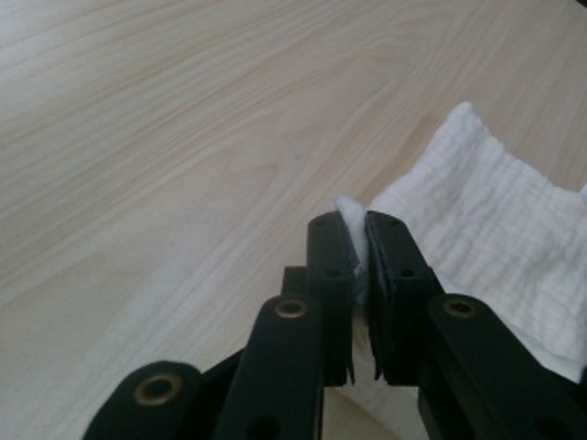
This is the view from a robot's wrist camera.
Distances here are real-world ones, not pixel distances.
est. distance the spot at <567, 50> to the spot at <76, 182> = 16.4 in
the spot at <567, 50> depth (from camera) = 13.9 in
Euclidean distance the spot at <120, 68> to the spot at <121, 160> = 2.2 in
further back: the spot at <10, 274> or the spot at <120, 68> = the spot at <120, 68>
